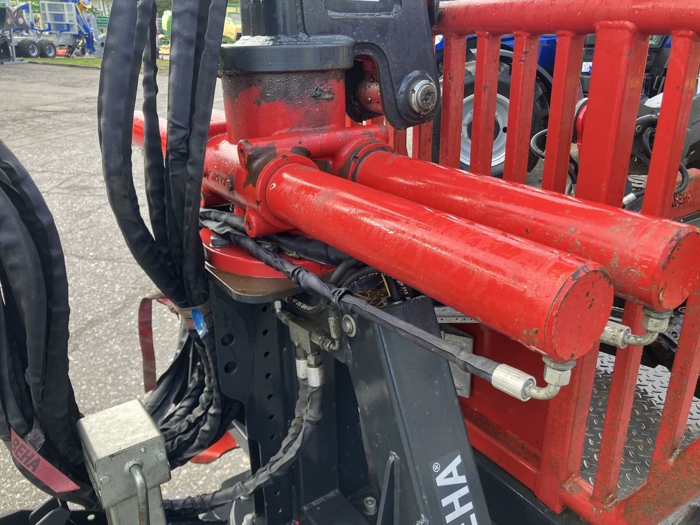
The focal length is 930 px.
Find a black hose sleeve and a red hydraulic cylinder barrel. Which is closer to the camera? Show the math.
Black hose sleeve: pixel (154, 146), depth: about 126.7 cm
Red hydraulic cylinder barrel: pixel (451, 259), depth: about 92.2 cm
Comparison: 92.2 < 126.7
Closer to the camera: red hydraulic cylinder barrel
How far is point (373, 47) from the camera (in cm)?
129.8
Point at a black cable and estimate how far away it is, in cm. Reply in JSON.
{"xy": [359, 305], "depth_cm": 106.9}
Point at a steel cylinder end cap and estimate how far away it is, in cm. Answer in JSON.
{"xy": [578, 314], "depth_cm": 87.3}
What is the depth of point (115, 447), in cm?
123.7
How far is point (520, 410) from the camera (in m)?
1.47
